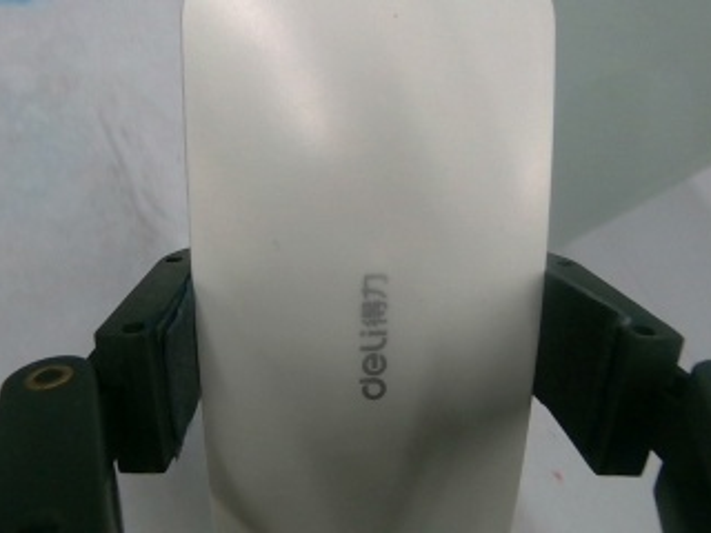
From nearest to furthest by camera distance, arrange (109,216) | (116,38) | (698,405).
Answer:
(698,405) < (109,216) < (116,38)

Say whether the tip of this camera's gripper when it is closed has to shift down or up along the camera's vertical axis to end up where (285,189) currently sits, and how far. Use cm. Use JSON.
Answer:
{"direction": "up", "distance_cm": 1.9}

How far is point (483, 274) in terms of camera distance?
0.09m

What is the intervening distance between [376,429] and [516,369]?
0.090 ft

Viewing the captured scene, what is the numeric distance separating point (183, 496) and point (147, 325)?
114 millimetres

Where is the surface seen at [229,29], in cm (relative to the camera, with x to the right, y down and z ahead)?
(-2.0, -3.8, 7.6)

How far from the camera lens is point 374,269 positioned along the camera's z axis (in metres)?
0.08

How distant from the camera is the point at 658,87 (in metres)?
0.13

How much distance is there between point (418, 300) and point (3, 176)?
17.2 cm

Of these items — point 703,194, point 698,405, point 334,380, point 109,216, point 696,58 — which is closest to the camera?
point 698,405

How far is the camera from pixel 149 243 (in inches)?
7.18

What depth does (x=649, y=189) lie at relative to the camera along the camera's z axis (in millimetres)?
138

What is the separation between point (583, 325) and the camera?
0.08 metres

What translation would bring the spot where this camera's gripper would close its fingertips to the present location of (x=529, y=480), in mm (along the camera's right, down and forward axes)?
(69, 81, 88)

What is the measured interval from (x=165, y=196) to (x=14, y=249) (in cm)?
5.7

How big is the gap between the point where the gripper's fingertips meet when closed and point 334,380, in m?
0.03

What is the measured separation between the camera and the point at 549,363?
0.293ft

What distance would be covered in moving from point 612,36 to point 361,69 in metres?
0.10

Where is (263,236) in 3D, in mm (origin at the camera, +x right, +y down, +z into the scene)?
(-16, -5, 80)

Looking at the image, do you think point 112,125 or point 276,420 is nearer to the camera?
point 276,420

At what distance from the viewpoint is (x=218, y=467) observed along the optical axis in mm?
90

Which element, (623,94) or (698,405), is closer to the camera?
(698,405)

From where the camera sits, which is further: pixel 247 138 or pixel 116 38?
pixel 116 38

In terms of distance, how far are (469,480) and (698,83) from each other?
4.48 inches

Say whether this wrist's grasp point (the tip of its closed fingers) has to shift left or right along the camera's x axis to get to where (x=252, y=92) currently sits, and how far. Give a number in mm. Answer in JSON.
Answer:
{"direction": "left", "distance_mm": 18}

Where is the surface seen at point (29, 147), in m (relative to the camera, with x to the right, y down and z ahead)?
(-0.127, -0.047, 0.180)

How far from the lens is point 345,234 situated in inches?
3.19
